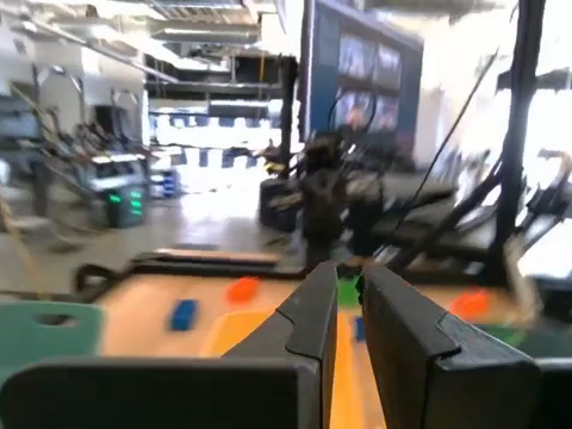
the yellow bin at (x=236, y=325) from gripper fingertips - 13.4 inches
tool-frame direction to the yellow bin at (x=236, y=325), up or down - down
